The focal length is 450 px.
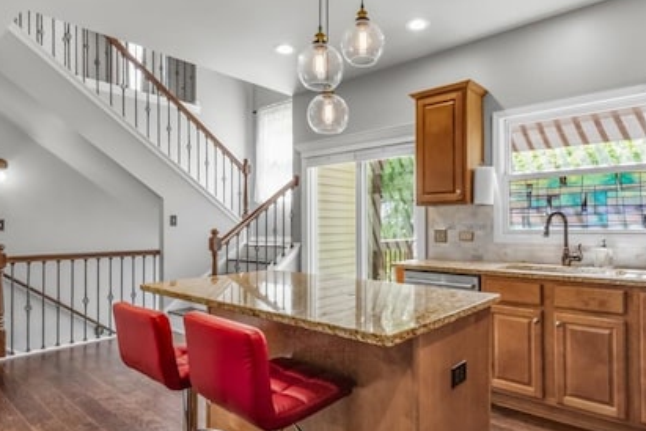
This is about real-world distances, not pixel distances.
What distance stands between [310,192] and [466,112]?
2208 millimetres

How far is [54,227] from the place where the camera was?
5.66 metres

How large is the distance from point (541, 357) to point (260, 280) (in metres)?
1.83

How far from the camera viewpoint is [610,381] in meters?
2.49

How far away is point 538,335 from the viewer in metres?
2.76

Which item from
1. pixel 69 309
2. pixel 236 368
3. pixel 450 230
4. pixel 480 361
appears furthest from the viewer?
pixel 69 309

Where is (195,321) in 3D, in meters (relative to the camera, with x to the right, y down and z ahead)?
(-0.41, 0.35, 1.53)

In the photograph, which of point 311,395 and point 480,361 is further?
point 480,361

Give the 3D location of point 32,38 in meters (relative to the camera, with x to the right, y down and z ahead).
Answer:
(-2.69, -1.65, 4.44)

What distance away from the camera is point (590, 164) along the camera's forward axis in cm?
319

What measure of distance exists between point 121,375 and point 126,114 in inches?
137

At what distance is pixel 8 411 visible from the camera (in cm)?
321

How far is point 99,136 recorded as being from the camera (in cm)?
488

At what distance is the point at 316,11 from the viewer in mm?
3334

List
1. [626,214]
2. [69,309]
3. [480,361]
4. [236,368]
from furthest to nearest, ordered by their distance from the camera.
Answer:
[69,309], [626,214], [480,361], [236,368]

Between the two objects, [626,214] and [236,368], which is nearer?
[236,368]

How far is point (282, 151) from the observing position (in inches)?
279

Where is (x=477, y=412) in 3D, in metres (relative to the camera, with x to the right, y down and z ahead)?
(0.64, 0.82, 1.82)

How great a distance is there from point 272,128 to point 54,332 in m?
4.07

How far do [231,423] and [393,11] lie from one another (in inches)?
114

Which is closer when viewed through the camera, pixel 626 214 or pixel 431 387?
pixel 431 387

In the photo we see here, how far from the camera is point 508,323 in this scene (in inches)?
114

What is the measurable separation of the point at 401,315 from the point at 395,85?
10.7 ft
